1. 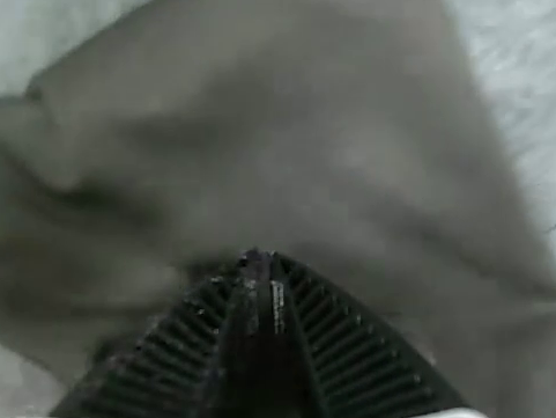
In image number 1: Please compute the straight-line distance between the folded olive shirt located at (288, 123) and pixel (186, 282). 0.054 m.
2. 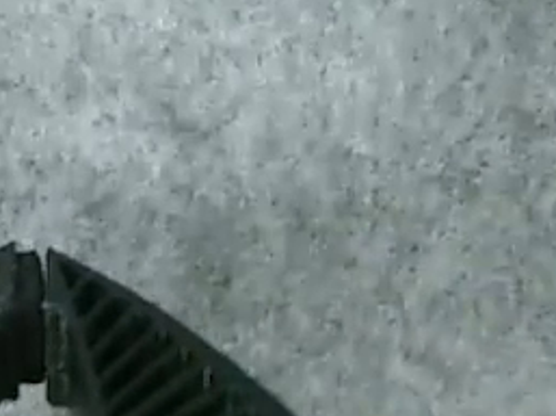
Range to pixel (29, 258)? 0.128 m.
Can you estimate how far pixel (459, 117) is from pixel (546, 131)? 0.013 m.
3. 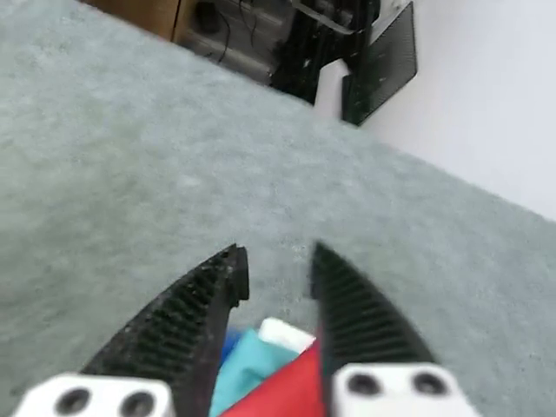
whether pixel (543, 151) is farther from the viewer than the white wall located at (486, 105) No.
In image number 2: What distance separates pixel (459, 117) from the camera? 0.148 m.
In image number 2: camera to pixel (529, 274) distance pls 0.152 m.
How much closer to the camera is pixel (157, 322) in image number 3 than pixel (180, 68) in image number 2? 0.043 m.
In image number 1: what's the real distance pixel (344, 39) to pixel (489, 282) 0.084 m.
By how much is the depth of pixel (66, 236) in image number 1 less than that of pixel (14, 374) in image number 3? 0.058 m.
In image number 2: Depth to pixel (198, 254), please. 0.140 m.
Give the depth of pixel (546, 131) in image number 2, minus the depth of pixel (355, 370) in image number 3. 0.073 m.
